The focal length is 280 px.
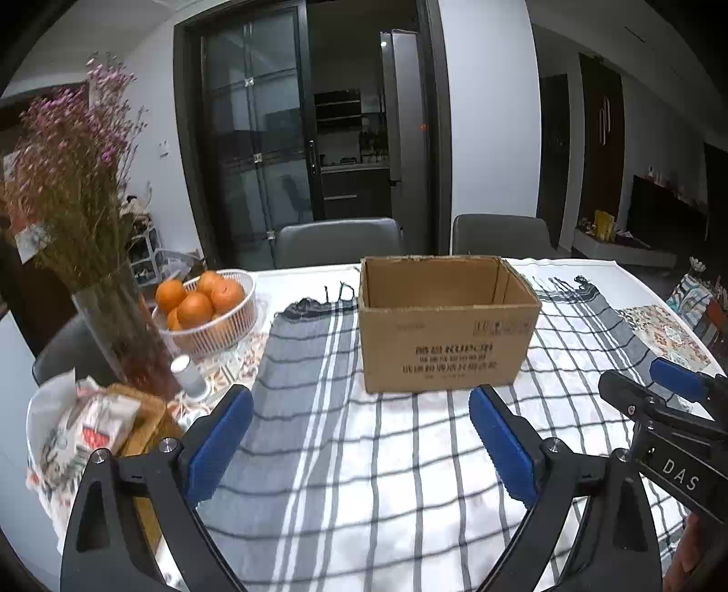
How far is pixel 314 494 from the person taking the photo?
0.880ft

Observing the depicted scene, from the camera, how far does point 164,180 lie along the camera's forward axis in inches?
51.04

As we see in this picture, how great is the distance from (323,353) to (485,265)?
0.31 meters

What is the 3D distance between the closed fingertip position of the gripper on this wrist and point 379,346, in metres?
0.21

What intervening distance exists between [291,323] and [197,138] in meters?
1.56

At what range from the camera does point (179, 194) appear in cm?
136.4

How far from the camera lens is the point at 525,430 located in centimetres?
7.3

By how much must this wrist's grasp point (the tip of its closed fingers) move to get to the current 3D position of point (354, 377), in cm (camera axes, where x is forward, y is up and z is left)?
(28.1, -6.8, 0.9)

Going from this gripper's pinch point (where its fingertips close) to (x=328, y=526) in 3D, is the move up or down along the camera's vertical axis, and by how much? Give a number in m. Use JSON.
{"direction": "down", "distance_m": 0.200}

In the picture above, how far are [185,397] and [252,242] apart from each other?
58.33 inches

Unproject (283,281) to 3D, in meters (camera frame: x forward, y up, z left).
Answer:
(0.723, 0.075, 0.205)

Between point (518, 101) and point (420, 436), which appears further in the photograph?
point (518, 101)

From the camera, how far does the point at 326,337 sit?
0.51 meters

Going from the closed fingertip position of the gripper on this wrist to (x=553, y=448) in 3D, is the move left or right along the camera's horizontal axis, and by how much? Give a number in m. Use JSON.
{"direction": "right", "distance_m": 0.058}

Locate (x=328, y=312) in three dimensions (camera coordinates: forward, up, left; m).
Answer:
(0.580, -0.007, 0.067)

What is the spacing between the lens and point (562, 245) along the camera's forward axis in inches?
97.40

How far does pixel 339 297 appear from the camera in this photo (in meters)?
0.63

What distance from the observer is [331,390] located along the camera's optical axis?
407 mm

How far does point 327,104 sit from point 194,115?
213.1 centimetres

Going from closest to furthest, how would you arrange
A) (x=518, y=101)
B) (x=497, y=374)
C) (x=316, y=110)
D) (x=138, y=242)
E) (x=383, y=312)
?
1. (x=383, y=312)
2. (x=497, y=374)
3. (x=518, y=101)
4. (x=138, y=242)
5. (x=316, y=110)

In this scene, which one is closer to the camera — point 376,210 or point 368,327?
point 368,327

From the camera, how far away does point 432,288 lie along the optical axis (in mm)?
447

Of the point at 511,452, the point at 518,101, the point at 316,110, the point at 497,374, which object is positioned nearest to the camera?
the point at 511,452

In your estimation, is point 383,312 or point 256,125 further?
point 256,125

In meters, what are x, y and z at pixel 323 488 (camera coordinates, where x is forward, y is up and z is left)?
(0.275, -0.208, 0.043)

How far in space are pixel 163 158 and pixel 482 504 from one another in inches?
79.88

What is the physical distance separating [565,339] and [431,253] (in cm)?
141.9
